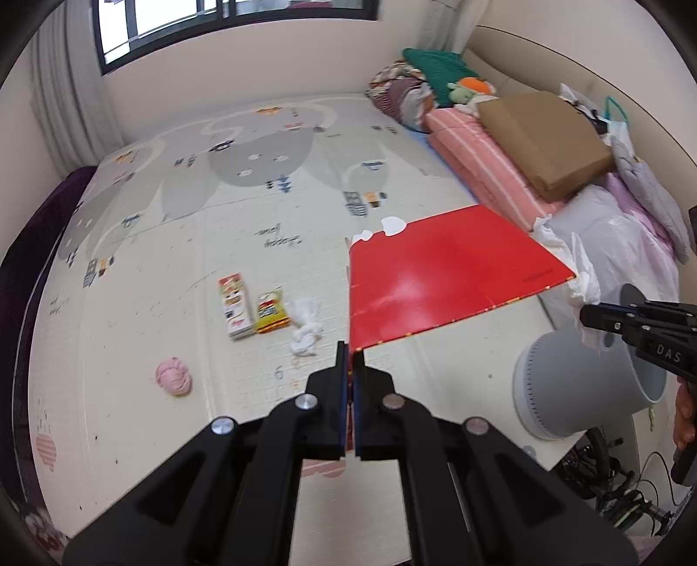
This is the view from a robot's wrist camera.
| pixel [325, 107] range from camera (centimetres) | 108.9 |
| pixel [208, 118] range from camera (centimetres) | 103.1 |
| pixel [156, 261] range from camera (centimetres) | 55.1 |
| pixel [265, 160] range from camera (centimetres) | 79.2 |
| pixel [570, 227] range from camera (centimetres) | 46.7 |
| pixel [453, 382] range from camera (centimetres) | 46.1 |
